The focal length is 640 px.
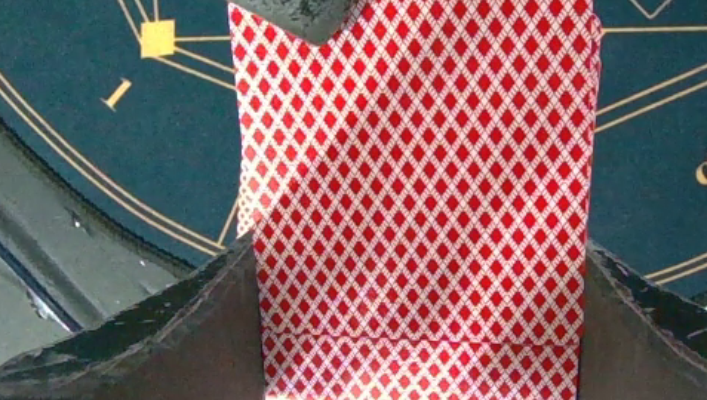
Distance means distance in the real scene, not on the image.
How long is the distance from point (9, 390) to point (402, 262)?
0.072m

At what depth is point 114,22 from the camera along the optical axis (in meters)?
0.302

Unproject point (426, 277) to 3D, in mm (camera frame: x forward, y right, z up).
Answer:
(119, 14, -14)

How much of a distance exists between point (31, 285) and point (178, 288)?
0.264 metres

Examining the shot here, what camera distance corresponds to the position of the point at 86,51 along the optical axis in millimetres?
306

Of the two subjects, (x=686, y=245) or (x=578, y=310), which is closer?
(x=578, y=310)

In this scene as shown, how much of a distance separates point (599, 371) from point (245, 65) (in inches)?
3.17

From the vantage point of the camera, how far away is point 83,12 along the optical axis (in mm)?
302

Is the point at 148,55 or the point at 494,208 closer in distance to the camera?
the point at 494,208

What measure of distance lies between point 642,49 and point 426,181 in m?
0.207

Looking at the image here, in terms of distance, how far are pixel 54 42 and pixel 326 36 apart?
0.801 feet

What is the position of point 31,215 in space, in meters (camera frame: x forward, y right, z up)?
(0.328, -0.156, -0.007)

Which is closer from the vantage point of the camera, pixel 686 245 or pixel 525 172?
pixel 525 172

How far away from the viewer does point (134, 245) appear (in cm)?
32.1

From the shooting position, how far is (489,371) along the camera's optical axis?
0.398 feet

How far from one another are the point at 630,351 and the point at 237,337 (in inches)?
2.52

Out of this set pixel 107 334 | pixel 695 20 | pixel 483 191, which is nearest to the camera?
pixel 107 334

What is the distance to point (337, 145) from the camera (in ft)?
0.380

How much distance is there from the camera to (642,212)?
0.288 m

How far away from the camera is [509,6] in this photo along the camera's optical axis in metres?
0.102

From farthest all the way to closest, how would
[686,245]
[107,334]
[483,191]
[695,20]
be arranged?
[686,245] → [695,20] → [483,191] → [107,334]

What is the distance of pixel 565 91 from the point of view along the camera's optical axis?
104 millimetres

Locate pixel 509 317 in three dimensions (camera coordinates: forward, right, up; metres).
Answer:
(0.117, 0.029, -0.022)
